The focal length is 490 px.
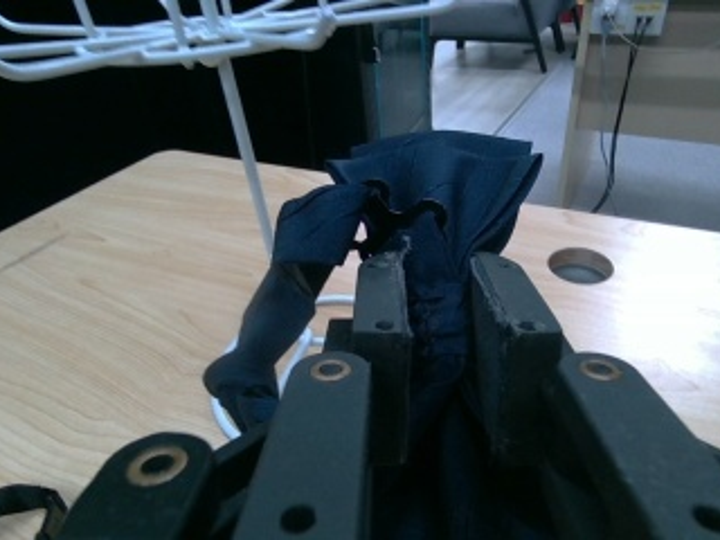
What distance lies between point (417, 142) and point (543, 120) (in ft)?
8.06

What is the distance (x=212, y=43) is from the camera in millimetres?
192

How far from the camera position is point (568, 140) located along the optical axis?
1.41m

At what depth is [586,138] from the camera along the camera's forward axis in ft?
4.86

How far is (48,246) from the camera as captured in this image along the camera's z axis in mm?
496

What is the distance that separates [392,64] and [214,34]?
1622mm

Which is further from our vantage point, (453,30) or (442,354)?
(453,30)

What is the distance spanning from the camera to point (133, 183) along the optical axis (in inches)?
23.46

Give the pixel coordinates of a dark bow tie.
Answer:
(428, 190)

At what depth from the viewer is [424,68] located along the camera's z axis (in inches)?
76.71

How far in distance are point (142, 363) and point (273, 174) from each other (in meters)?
0.29

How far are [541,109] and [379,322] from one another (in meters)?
2.65

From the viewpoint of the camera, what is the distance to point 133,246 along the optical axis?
1.563 feet

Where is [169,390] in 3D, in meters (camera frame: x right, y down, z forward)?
(-0.121, 0.077, 0.324)

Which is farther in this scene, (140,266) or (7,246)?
(7,246)

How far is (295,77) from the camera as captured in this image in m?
1.36

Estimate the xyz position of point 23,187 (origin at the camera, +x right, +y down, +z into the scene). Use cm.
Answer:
(-72.9, -17.9, 111.8)

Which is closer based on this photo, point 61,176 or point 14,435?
point 14,435
